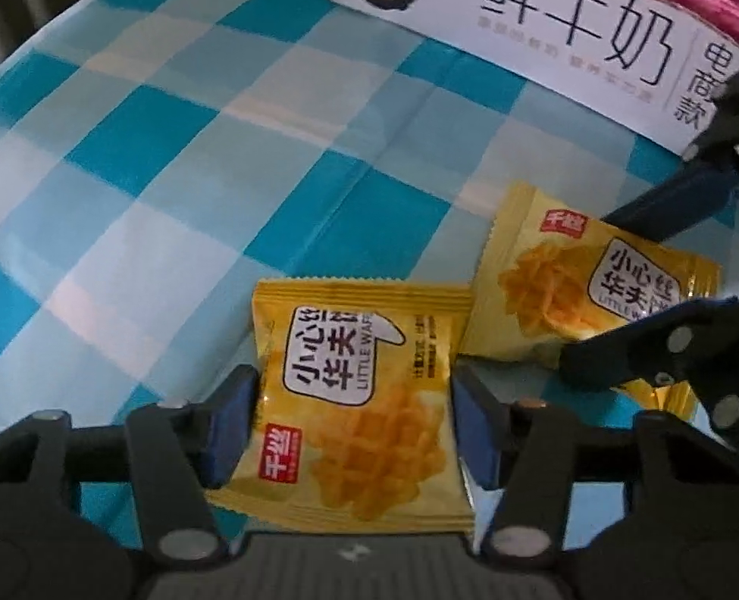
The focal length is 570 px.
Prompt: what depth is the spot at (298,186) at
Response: 20.9 centimeters.

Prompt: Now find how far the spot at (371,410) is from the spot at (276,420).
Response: 2.5 centimeters.

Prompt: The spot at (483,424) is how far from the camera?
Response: 11.2 centimeters.

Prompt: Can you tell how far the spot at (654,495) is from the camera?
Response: 6.9 centimeters.

